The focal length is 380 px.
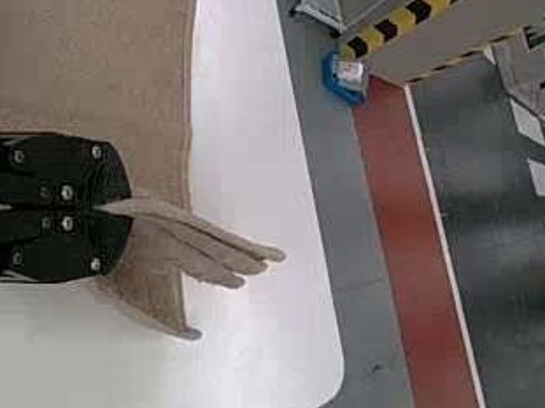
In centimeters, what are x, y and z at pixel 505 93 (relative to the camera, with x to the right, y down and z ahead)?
(348.0, -165.3, 575.4)

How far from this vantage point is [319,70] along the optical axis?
84.72 inches

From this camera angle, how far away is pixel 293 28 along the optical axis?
6.747ft

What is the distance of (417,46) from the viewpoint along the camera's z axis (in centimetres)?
232.7

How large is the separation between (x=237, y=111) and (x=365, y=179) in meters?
1.87

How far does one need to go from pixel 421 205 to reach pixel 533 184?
13.327ft

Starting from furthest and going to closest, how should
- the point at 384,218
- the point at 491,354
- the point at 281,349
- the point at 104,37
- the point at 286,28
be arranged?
the point at 491,354, the point at 384,218, the point at 286,28, the point at 281,349, the point at 104,37

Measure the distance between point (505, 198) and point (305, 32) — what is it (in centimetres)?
340.8

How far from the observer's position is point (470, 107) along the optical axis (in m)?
4.20

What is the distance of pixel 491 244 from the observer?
3.61 metres

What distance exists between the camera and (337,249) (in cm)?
186.6

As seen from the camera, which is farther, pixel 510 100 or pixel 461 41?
pixel 510 100

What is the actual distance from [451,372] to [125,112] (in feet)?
8.87

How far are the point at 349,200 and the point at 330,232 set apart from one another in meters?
0.28

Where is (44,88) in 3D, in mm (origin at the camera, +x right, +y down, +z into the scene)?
(-177, -90, 288)

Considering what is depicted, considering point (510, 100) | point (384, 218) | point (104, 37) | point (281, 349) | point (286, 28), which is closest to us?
point (104, 37)

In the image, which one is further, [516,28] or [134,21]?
[516,28]

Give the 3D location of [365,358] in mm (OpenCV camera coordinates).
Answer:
(443, 739, 1827)

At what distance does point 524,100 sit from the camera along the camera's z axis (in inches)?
258.88

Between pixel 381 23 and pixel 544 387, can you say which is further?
pixel 544 387

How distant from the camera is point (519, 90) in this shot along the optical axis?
246.26 inches

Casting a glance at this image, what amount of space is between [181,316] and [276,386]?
0.14 meters

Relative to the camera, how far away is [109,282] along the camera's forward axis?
289 mm
